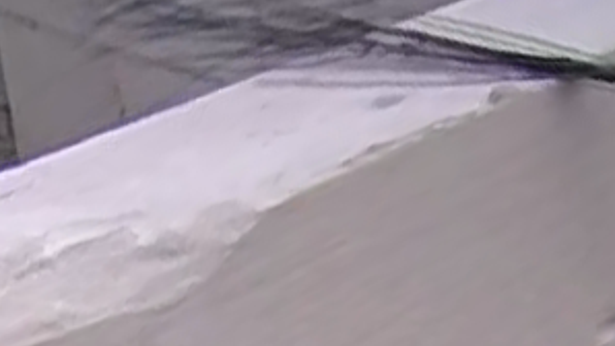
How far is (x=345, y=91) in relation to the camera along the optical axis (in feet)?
1.702

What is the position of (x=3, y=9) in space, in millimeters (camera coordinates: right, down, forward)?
(-377, -203, 1766)

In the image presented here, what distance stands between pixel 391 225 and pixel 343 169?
0.129 ft

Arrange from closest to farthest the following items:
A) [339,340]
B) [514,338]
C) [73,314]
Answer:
[73,314] → [339,340] → [514,338]

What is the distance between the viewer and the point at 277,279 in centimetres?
44.4

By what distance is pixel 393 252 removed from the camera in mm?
489

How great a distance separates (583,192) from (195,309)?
0.719ft

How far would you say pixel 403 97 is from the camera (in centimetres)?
51.3

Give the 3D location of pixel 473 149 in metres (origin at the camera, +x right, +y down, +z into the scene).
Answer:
(0.061, -0.009, 0.499)

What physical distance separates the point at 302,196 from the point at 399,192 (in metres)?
0.051

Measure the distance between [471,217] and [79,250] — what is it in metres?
0.157

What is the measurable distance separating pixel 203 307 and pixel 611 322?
0.822 feet

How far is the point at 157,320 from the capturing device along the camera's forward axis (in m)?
0.414

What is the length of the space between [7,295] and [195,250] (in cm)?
5.7

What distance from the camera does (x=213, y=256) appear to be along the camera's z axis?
0.426 m

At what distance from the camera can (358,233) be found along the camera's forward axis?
1.541 ft

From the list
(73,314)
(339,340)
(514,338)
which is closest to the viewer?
(73,314)

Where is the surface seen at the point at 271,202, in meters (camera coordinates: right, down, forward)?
(-0.011, 0.010, 0.438)

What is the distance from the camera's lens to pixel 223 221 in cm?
43.3

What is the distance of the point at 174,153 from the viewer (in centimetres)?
46.0

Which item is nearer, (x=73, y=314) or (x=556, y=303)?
(x=73, y=314)
